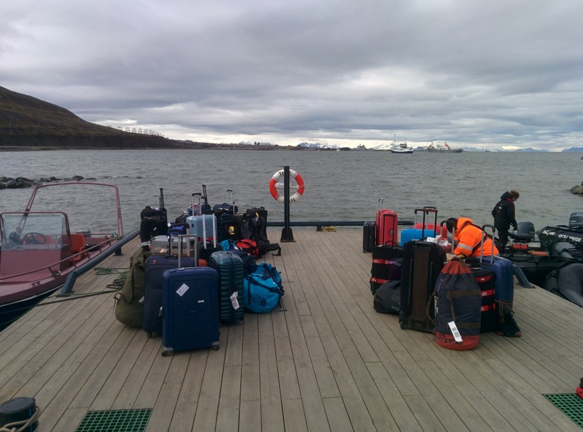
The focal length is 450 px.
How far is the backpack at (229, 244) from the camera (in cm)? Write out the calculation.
Endpoints: (220, 246), (236, 244)
Actual size ≈ 23.4 cm
Size in the image = sqrt((236 - 220)^2 + (246 - 244)^2) = 16 px
Depth = focal length * actual size / size in the image = 450 * 23.4 / 16 = 658.1 cm
